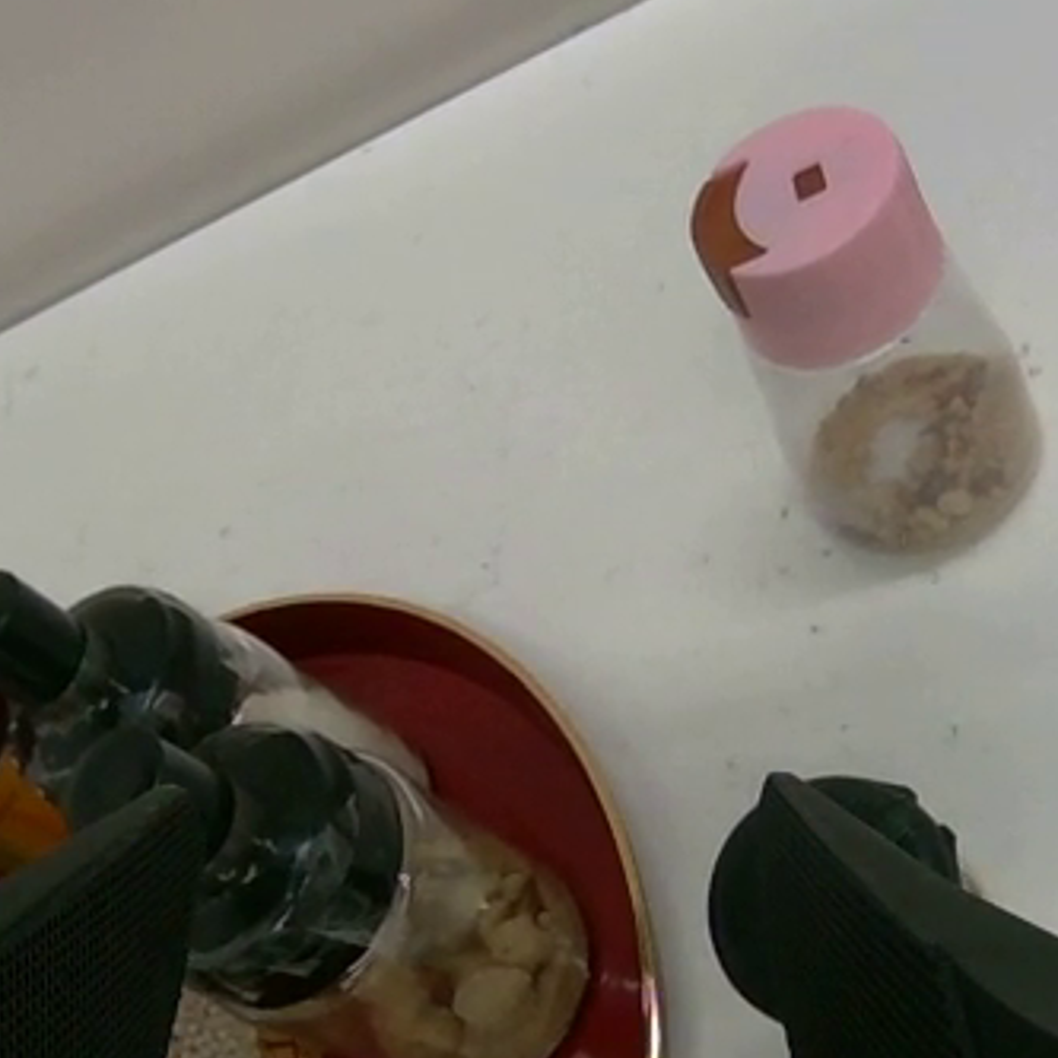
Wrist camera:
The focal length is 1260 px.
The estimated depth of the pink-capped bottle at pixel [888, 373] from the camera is 11.0 in.
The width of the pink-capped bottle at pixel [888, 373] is 2.0 in.
